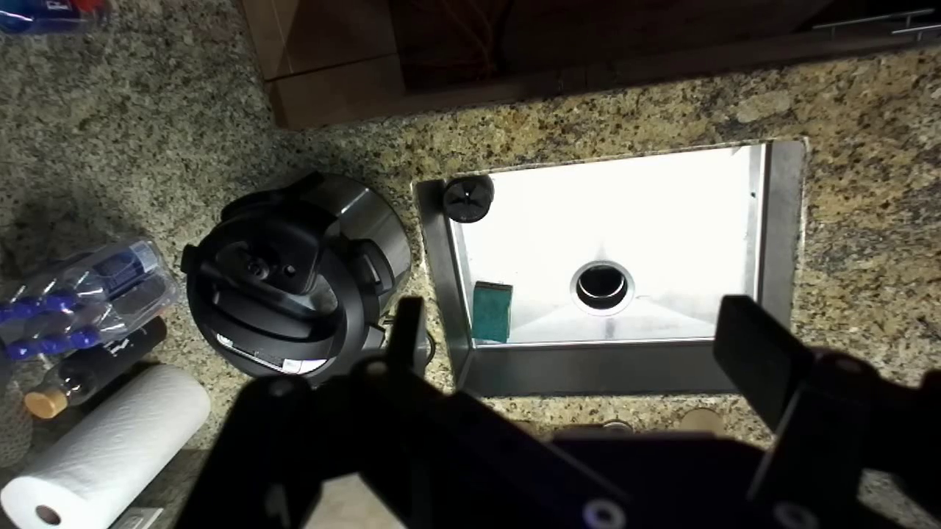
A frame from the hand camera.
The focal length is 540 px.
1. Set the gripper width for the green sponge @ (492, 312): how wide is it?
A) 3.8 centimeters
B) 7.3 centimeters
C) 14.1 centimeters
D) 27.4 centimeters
B) 7.3 centimeters
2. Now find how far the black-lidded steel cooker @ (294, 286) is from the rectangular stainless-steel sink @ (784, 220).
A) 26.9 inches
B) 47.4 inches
A) 26.9 inches
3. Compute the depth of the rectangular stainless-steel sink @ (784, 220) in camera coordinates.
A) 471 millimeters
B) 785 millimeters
B) 785 millimeters
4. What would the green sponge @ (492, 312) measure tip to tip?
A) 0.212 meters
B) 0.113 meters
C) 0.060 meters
B) 0.113 meters
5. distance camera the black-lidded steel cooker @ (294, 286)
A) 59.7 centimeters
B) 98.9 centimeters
A) 59.7 centimeters
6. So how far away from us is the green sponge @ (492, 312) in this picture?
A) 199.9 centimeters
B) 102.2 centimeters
B) 102.2 centimeters
